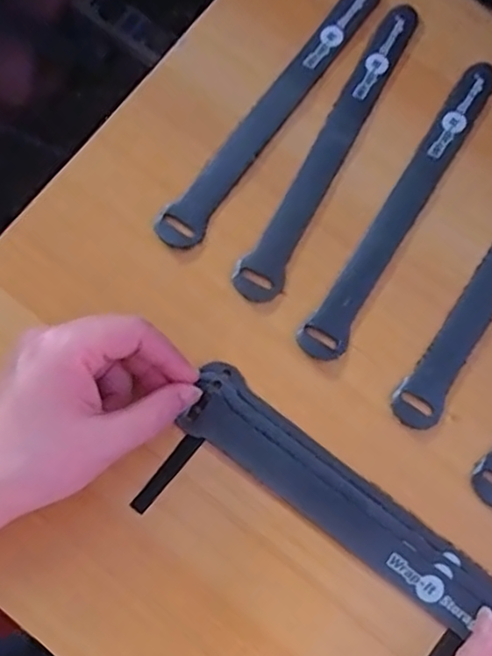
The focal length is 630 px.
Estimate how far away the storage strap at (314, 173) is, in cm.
36.3
